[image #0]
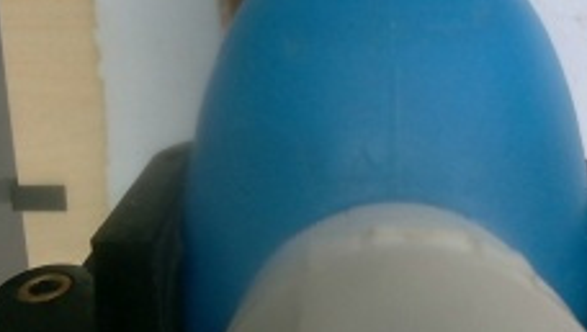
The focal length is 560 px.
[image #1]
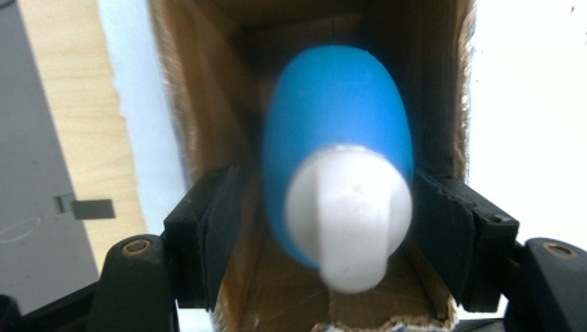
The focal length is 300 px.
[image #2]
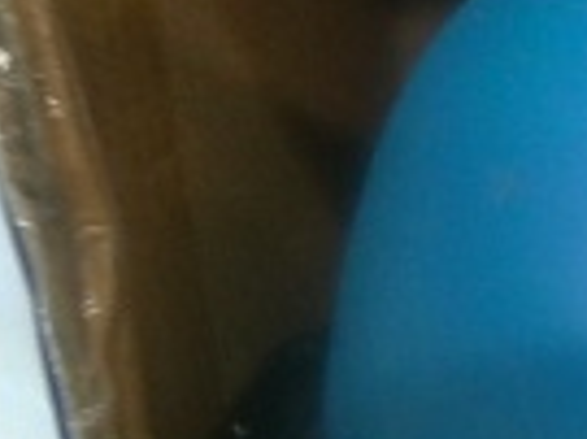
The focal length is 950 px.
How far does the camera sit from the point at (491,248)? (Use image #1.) The point at (491,248) sits about 6.8 cm away.
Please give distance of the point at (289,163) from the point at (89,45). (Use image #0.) They're about 39.1 cm apart.
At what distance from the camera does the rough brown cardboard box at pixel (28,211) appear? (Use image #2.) Roughly 8.5 cm.
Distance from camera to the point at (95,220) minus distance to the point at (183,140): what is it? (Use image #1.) 21.0 cm more distance.
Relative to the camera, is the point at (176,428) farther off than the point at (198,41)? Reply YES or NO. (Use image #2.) NO.
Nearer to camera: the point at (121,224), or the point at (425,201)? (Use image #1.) The point at (425,201) is nearer the lens.
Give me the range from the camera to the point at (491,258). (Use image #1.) Roughly 6.9 cm from the viewpoint.
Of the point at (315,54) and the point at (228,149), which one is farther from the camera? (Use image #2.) The point at (315,54) lies farther out.
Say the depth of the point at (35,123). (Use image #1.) Maybe 97.0 cm.
